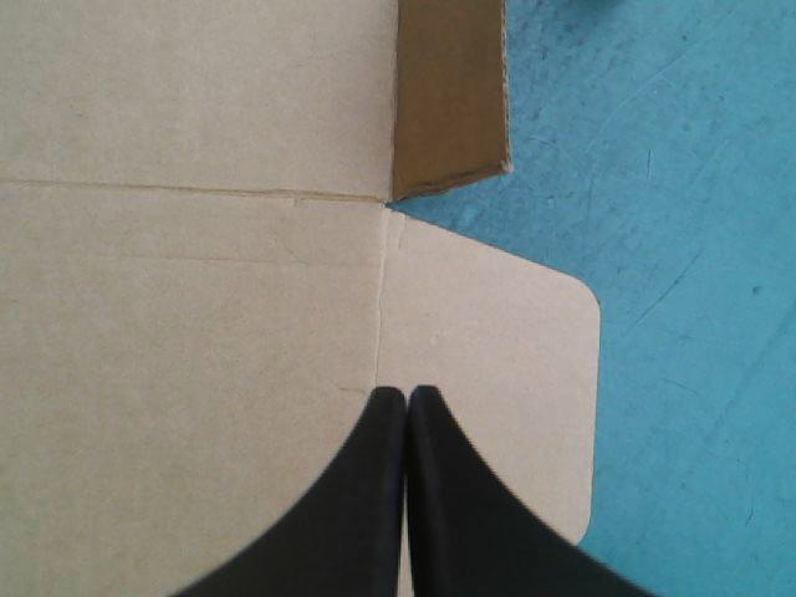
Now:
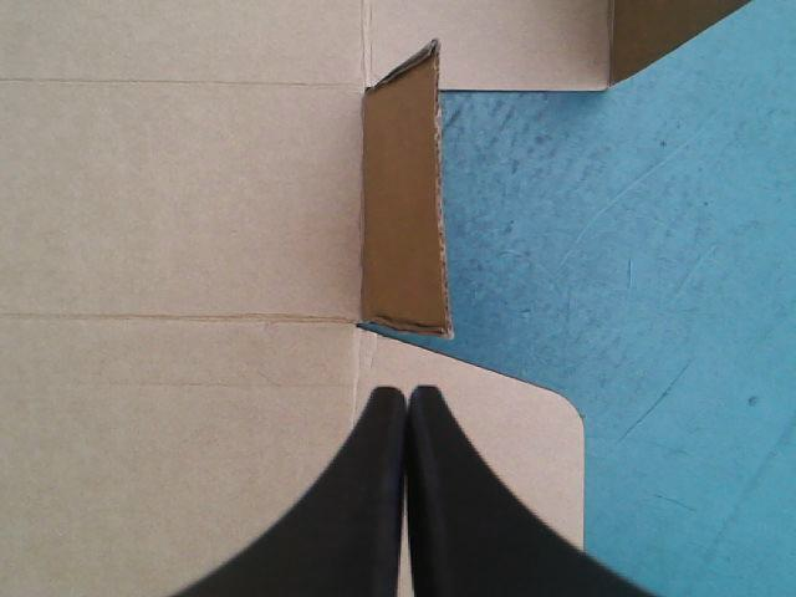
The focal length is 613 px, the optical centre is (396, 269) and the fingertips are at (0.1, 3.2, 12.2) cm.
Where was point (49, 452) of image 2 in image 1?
[66, 324]
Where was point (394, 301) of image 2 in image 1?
[436, 162]
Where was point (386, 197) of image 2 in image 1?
[427, 60]
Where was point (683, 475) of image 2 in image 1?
[689, 360]
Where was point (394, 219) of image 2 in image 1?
[440, 82]
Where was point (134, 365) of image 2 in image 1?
[160, 237]
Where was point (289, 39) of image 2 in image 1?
out of view
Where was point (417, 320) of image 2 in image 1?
[466, 169]
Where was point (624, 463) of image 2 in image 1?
[636, 347]
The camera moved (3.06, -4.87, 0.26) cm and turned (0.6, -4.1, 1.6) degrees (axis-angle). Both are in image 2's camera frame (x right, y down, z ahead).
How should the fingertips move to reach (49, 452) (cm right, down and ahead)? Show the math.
Same point in image 1: (66, 324)
Lens distortion: small
Corrected for the turn = (66, 324) rotated by (-0.6, 4.1, -1.6) degrees = (122, 337)
Parallax in y = 337 - 452 = -115 px
Pixels from centre = 337 - 269 = 68 px
Depth = (focal length * move down - pixels from centre * move ahead) / parallax = (613 * (-4.87) - 68 * 0.26) / (-115) = (-2985.31 - 17.68) / (-115) = -3002.99 / (-115) = 26.1 cm
Right of the camera: about -14.6 cm
Down from the camera: about 7.7 cm
From the fingertips = (right, down, depth) - fingertips = (-14.6, 7.7, 26.1) - (0.1, 3.2, 12.2) = (-14.7, 4.5, 13.9) cm
If I closed now, would that point be between the fingertips? no
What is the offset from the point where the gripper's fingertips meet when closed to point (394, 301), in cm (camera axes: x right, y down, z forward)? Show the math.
Same point in image 1: (436, 162)
Lens distortion: small
Corrected for the turn = (436, 162) rotated by (-0.6, 4.1, -1.6) degrees = (477, 166)
Parallax in y = 166 - 301 = -135 px
Pixels from centre = 166 - 269 = -103 px
Depth = (focal length * move down - pixels from centre * move ahead) / parallax = (613 * (-4.87) - (-103) * 0.26) / (-135) = (-2985.31 - (-26.78)) / (-135) = -2958.53 / (-135) = 21.9 cm
Right of the camera = (x - centre x) * depth / focal length = (394 - 396) * 21.9 / 613 = -0.1 cm
Down from the camera = (y - centre y) * depth / focal length = (301 - 269) * 21.9 / 613 = 1.1 cm
From the fingertips = (right, down, depth) - fingertips = (-0.1, 1.1, 21.9) - (0.1, 3.2, 12.2) = (-0.2, -2.1, 9.7) cm
If I closed now, would that point be between the fingertips? no
